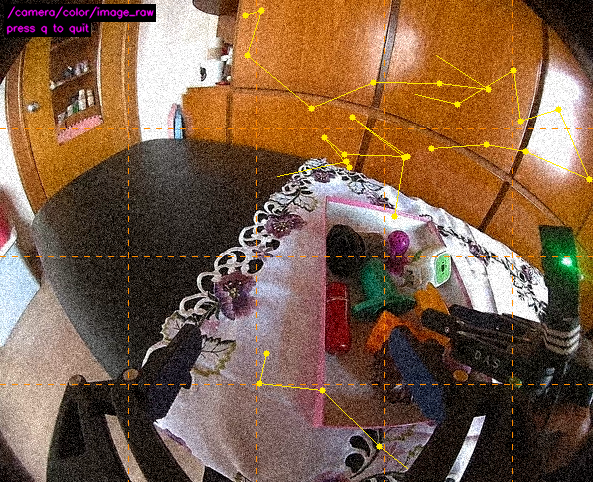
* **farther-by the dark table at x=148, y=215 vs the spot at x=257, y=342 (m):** 0.117
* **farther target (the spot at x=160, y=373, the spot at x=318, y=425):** spot at x=318, y=425
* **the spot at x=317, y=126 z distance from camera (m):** 0.492
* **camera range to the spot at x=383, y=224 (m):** 0.347
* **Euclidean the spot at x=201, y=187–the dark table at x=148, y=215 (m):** 0.115
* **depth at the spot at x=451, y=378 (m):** 0.062
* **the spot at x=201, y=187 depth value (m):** 0.386
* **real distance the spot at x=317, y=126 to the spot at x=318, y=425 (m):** 0.576
